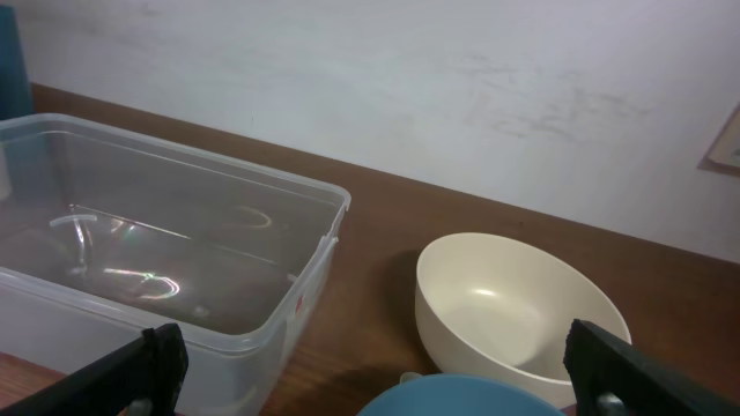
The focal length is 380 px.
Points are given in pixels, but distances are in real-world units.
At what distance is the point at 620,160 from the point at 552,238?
0.15 metres

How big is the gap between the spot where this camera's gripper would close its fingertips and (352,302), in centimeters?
27.0

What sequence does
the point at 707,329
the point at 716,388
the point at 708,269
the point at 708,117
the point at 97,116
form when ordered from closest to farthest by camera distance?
the point at 716,388
the point at 707,329
the point at 708,117
the point at 708,269
the point at 97,116

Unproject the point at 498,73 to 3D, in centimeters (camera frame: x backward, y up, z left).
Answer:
(-53.1, 18.9, -18.8)

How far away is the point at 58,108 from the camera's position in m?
0.64

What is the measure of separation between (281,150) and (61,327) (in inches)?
18.30

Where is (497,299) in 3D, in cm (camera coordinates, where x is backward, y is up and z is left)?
(-38.2, -9.5, -13.4)

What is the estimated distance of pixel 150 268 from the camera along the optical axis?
0.35 m

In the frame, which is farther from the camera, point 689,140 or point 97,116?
point 97,116

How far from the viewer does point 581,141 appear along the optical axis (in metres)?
0.55

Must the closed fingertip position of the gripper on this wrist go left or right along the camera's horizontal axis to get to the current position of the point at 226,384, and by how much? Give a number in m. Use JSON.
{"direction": "left", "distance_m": 0.077}

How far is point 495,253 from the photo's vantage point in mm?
375

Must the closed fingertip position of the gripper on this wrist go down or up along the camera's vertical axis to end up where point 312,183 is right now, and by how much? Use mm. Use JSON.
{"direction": "up", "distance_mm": 56}

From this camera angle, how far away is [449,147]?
595mm

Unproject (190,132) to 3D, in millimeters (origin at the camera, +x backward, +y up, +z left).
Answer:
(-646, 128, 305)

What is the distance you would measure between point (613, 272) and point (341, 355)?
393 mm

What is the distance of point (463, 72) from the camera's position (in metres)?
0.54

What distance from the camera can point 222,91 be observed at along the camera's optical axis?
64.4 cm

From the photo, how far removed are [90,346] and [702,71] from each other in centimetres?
69.1

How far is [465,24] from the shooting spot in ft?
1.69

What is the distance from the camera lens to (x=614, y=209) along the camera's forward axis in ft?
1.90

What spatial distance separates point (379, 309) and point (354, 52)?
39.1 cm

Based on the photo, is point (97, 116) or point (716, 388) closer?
point (716, 388)

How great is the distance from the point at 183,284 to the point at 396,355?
0.651 feet

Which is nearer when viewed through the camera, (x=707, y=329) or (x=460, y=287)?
(x=460, y=287)

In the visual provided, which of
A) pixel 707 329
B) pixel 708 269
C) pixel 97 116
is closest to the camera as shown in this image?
pixel 707 329

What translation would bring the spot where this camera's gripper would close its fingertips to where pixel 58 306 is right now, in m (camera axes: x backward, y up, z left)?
(-0.102, -0.018, 0.163)
